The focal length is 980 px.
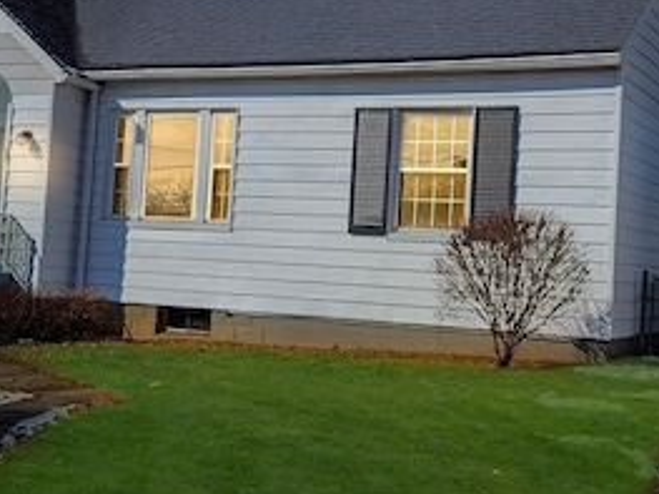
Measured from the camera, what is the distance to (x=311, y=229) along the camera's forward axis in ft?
45.1

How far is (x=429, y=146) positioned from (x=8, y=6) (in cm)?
712

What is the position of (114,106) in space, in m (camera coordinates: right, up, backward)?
(-3.28, 2.17, -15.46)

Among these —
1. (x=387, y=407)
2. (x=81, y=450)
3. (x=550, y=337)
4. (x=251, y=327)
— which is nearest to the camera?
(x=81, y=450)

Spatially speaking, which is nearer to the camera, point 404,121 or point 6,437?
point 6,437

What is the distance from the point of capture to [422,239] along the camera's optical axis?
12.9 meters

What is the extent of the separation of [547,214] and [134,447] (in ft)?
21.4

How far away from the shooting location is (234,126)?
14.5 m

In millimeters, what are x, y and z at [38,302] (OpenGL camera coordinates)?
(-3894, -727, -13881)

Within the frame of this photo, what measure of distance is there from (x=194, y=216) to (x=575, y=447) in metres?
8.59

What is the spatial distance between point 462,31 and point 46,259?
6.95m

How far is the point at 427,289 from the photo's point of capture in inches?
504

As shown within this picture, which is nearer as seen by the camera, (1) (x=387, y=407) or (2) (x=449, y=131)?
(1) (x=387, y=407)

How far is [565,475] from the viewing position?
666 centimetres

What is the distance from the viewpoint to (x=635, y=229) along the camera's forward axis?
12.6 metres

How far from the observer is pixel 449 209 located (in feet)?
42.1

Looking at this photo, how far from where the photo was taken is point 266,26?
15179mm

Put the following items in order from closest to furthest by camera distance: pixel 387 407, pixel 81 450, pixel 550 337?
pixel 81 450 → pixel 387 407 → pixel 550 337

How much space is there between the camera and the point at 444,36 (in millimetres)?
13284

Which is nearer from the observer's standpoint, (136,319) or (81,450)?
(81,450)

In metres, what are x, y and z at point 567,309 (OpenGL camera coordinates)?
(2.93, -0.77, -11.94)

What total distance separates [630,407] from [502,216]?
11.6 ft

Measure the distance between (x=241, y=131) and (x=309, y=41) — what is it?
1.64 meters
